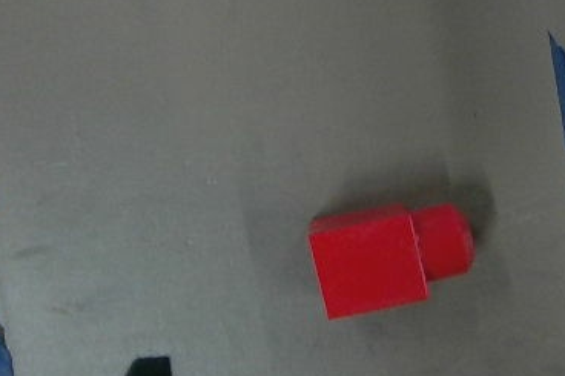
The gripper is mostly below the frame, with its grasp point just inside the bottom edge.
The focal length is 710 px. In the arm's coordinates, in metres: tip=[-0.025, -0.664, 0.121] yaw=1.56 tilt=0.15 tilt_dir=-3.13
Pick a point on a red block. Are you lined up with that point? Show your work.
Red block: pixel (378, 258)
Spot straight below the gripper: (370, 294)
Offset right in the image: about 0.003 m
Offset up in the image: about 0.012 m
Image right, in the arm's axes = (cos(yaw), sin(yaw)) = (cos(1.56), sin(1.56)) = (0.011, 1.000)
Image up, in the arm's axes = (-sin(yaw), cos(yaw)) = (-1.000, 0.011)
Move = offset right * image right + offset up * image up = 0.003 * (0.011, 1.000) + 0.012 * (-1.000, 0.011) = (-0.012, 0.003) m
Goal = tip + move = (-0.025, -0.664) + (-0.012, 0.003) = (-0.037, -0.661) m
Distance to move = sqrt((-0.012)^2 + 0.003^2) = 0.012 m
Lined up (within 0.02 m)? 0.012 < 0.02, so yes
